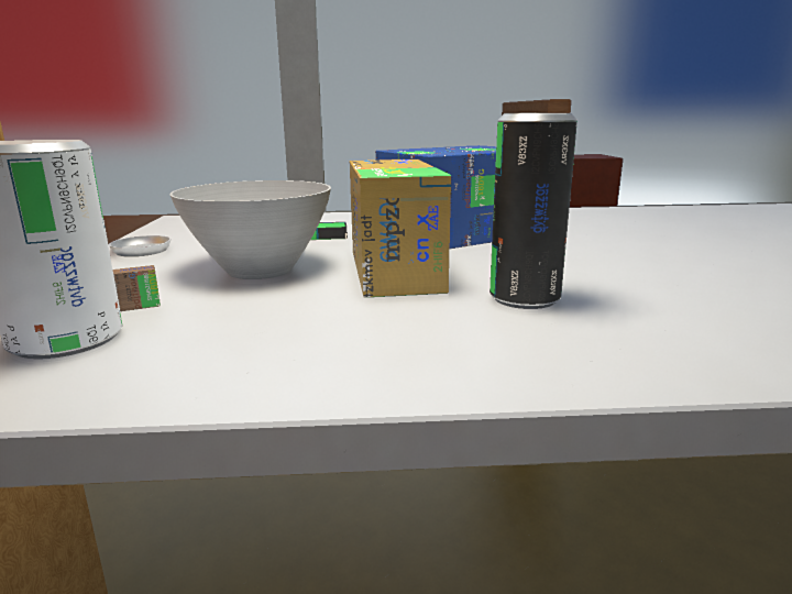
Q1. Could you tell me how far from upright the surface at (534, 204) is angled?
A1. 0°

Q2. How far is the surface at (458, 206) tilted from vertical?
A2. 0°

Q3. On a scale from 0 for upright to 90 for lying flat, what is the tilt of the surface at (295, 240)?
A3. 31°

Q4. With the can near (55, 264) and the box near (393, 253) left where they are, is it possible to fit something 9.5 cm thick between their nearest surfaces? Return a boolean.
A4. true

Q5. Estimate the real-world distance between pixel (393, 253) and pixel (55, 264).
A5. 21.8 cm

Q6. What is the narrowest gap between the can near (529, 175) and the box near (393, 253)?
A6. 3.2 cm

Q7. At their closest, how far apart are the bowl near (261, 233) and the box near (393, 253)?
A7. 2.0 cm

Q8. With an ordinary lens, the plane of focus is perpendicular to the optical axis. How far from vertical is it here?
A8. 19°

